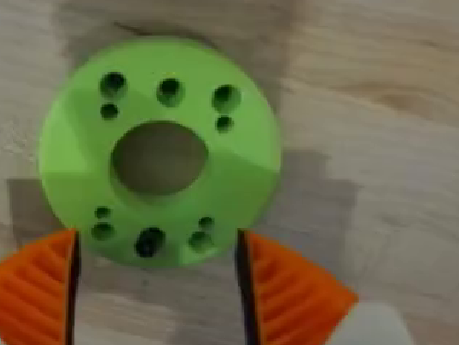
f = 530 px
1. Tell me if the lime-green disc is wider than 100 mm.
No
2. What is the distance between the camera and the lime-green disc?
176 mm
